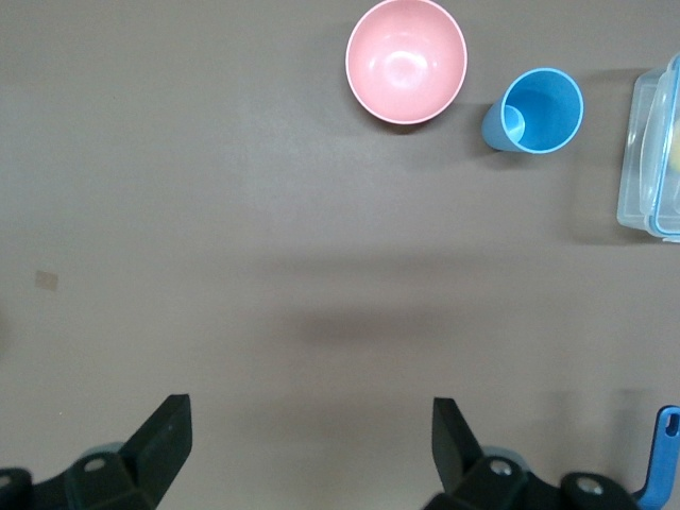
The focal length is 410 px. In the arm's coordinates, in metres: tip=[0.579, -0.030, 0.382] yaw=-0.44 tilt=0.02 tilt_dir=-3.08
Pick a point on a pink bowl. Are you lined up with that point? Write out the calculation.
Pink bowl: pixel (407, 52)
Going straight down, the gripper lands at: (336, 266)
Error right in the image ~ 0.088 m
Error up in the image ~ 0.258 m
Image right, in the arm's axes = (cos(yaw), sin(yaw)) = (cos(-0.44), sin(-0.44)) = (0.905, -0.426)
Image up, in the arm's axes = (-sin(yaw), cos(yaw)) = (0.426, 0.905)
Move = error right * image right + error up * image up = 0.088 * (0.905, -0.426) + 0.258 * (0.426, 0.905) = (0.190, 0.196) m
Goal = tip + move = (0.579, -0.030) + (0.190, 0.196) = (0.769, 0.166) m
Length of the move = sqrt(0.190**2 + 0.196**2) = 0.273 m
Lined up (within 0.02 m)? 0.273 >= 0.02, so no
